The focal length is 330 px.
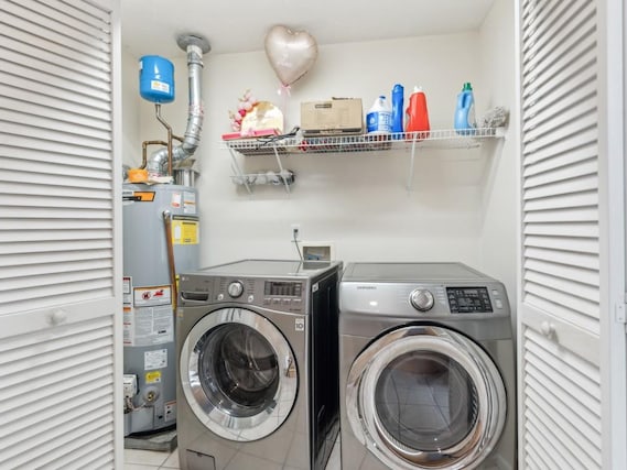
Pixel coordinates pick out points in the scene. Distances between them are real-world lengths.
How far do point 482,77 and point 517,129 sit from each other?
1.28 meters

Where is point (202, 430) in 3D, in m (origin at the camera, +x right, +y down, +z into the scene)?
(-0.53, 0.94, 1.63)

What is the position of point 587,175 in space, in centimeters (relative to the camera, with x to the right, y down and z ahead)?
(65, -14, 77)

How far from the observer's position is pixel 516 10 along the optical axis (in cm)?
111

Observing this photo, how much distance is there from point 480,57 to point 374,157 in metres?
0.93

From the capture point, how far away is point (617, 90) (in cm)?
66

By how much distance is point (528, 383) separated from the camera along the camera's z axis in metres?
1.06

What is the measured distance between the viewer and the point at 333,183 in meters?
2.37

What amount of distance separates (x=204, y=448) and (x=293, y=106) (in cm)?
214

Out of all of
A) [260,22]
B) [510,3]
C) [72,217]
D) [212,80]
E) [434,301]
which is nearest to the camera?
[72,217]

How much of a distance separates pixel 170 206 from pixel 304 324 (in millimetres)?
1154

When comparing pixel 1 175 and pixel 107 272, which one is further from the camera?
pixel 107 272

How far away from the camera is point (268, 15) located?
2.07 meters

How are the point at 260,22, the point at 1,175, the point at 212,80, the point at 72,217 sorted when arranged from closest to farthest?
the point at 1,175, the point at 72,217, the point at 260,22, the point at 212,80

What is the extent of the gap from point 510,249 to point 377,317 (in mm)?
860

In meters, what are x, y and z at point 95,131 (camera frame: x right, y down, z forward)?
(-0.75, -0.36, 1.19)

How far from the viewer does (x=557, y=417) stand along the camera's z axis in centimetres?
89

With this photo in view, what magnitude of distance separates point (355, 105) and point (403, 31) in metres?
0.75

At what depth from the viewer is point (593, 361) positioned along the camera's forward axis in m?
0.74

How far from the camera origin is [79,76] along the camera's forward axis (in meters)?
1.13

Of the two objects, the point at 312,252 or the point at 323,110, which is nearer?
the point at 323,110

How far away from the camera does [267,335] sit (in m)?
1.51
